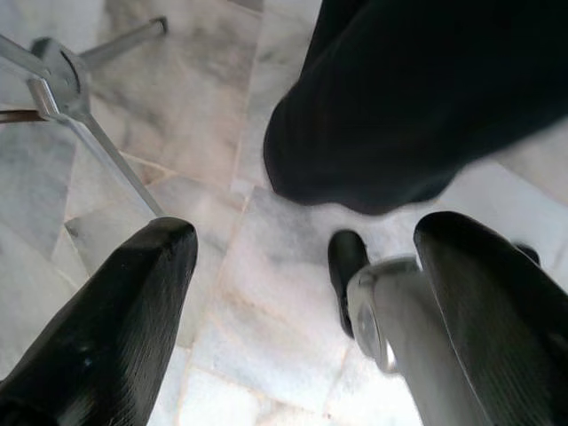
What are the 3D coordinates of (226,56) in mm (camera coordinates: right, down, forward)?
(-105, -279, 629)

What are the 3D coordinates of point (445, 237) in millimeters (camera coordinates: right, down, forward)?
(39, 6, 88)

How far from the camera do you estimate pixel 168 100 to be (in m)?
0.639

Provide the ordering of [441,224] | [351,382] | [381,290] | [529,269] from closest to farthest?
[529,269], [441,224], [381,290], [351,382]

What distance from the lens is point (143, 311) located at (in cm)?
6.4

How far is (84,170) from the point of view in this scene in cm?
65.9

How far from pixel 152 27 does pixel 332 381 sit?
0.672 meters

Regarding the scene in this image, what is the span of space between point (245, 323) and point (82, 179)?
39.9 centimetres

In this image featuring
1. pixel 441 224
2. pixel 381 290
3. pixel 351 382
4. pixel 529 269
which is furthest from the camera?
pixel 351 382

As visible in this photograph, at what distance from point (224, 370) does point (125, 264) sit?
62.9cm

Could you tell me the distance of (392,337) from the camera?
24.3 cm

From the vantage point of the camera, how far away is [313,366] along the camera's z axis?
24.53 inches

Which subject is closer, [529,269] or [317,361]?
[529,269]

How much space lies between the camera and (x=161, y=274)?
0.240ft

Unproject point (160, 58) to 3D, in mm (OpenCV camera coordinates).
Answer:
(-226, -281, 640)

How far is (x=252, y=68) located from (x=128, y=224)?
0.356 metres

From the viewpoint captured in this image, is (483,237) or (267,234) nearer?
(483,237)

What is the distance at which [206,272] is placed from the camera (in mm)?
637

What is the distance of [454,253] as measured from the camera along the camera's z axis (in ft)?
0.272

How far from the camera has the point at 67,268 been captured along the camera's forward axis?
662mm

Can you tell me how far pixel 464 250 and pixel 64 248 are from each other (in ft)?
2.426

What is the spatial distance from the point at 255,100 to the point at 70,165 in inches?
14.29

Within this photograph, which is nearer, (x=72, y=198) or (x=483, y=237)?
(x=483, y=237)
